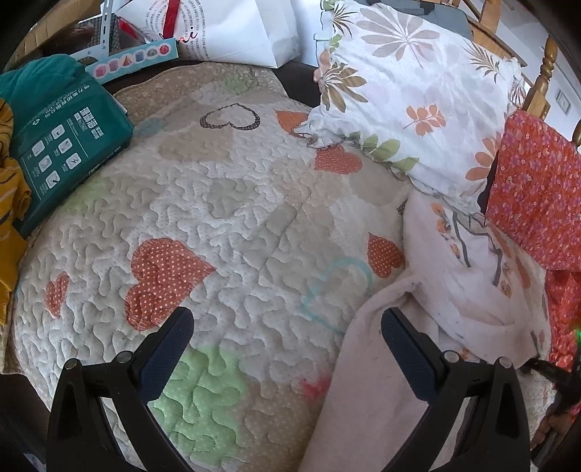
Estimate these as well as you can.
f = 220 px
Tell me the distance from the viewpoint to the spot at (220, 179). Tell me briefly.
Looks like 262 millimeters.

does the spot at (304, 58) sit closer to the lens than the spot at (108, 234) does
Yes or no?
No

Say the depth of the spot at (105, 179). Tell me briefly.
About 212 millimeters from the camera.

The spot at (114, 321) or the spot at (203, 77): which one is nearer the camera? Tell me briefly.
The spot at (114, 321), it seems.

